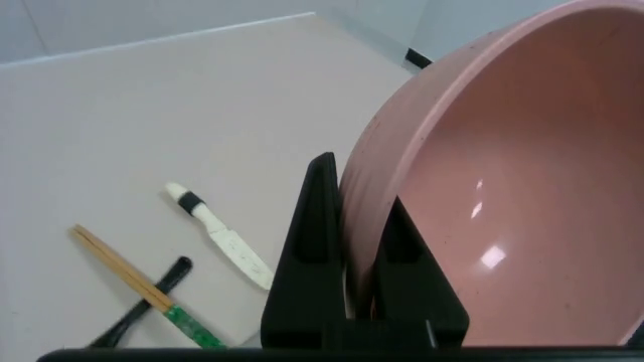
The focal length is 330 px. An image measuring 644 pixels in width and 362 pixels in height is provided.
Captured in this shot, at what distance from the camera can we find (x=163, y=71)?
24.71 inches

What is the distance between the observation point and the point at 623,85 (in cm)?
11.0

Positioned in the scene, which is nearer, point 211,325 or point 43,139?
point 211,325

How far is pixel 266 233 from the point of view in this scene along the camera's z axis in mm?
420

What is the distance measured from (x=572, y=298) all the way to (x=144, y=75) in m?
0.689

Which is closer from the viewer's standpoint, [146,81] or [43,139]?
[43,139]

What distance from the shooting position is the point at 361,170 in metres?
0.088

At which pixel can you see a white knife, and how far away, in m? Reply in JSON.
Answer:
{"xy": [226, 246], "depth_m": 0.389}

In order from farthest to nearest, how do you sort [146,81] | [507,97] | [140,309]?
[146,81], [140,309], [507,97]

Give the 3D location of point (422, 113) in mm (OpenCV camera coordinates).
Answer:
(23, -17, 75)

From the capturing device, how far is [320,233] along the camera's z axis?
83 mm

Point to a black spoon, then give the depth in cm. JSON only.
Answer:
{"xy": [127, 321], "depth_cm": 30.5}

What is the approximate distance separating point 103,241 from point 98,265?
31 mm

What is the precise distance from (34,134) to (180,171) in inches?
8.59

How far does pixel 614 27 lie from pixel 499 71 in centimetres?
3.1

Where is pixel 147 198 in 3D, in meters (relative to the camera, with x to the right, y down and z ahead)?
(-0.225, 0.017, 0.426)

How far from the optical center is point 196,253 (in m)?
0.386

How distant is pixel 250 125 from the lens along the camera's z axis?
22.16 inches

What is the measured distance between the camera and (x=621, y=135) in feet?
0.406
